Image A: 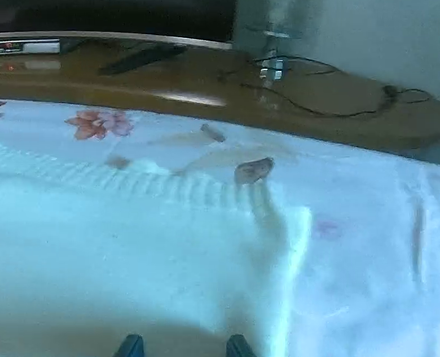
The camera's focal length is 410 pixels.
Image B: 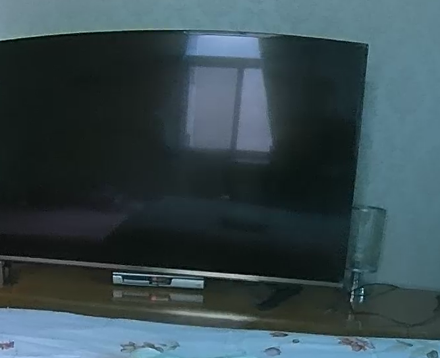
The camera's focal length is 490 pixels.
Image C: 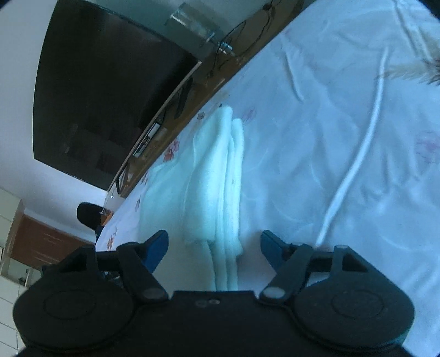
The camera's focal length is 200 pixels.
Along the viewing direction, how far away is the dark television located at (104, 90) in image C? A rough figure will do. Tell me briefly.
Close to 730 mm.

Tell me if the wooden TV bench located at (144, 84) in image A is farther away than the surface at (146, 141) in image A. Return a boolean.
True

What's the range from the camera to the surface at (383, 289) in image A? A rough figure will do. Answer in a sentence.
The camera is 212 mm from the surface at (383, 289) in image A.

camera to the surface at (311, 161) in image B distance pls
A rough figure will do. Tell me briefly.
About 1315 mm from the camera.

